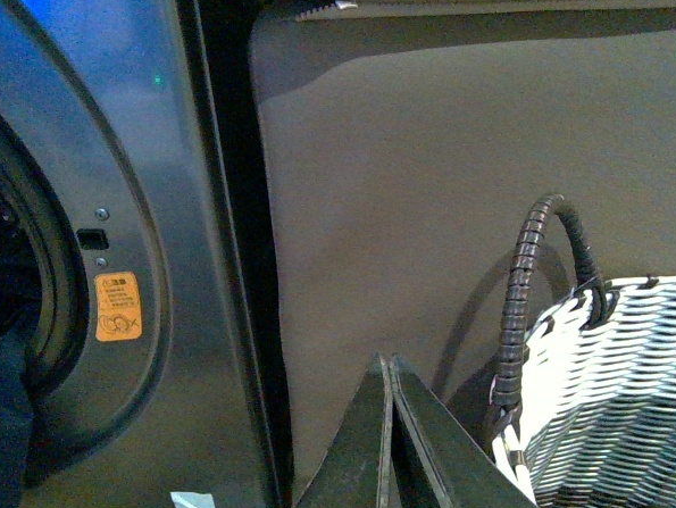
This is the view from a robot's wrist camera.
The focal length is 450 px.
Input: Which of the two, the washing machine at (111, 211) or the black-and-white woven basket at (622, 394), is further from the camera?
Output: the black-and-white woven basket
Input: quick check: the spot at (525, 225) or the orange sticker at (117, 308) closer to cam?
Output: It looks like the spot at (525, 225) is nearer.
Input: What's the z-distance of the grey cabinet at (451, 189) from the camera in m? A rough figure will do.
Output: Estimated at 0.30 m.
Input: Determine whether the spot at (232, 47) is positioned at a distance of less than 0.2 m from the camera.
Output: no
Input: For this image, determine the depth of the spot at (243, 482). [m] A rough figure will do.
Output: It's about 0.44 m away.
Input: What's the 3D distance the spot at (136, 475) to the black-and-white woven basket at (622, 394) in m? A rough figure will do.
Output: Around 0.45 m.
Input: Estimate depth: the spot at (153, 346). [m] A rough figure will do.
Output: Approximately 0.36 m.
